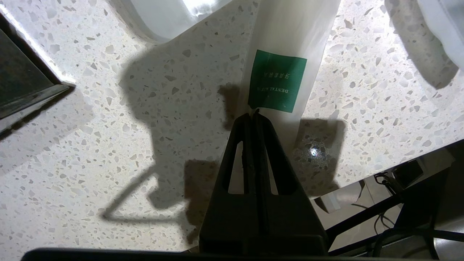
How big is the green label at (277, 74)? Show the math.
True size ≈ 2.7 cm
Edge pixels: (271, 108), (281, 55)
Apparent size = √((281 - 271)² + (108 - 55)²) = 54 px
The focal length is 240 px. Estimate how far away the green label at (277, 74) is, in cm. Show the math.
Distance from the camera = focal length · true size / apparent size = 240 · 2.7 / 54 = 12.0 cm
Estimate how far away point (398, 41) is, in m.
0.12
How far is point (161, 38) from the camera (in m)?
0.12
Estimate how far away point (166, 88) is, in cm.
13.1
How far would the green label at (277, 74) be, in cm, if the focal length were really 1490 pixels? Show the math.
Distance from the camera = focal length · true size / apparent size = 1490 · 2.7 / 54 = 74.5 cm
